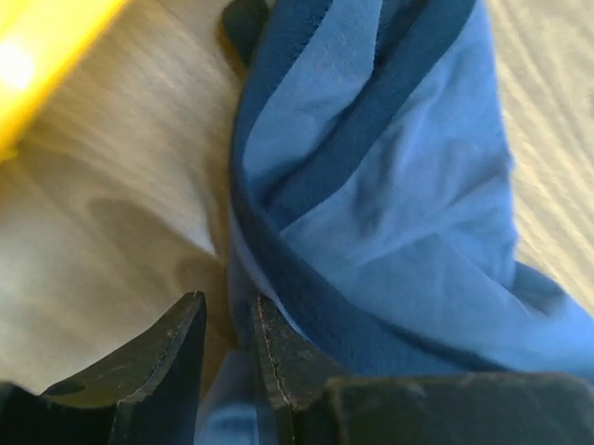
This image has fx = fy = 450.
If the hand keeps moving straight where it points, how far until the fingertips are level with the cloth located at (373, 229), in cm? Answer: roughly 2.5 cm
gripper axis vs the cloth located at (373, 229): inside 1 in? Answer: no
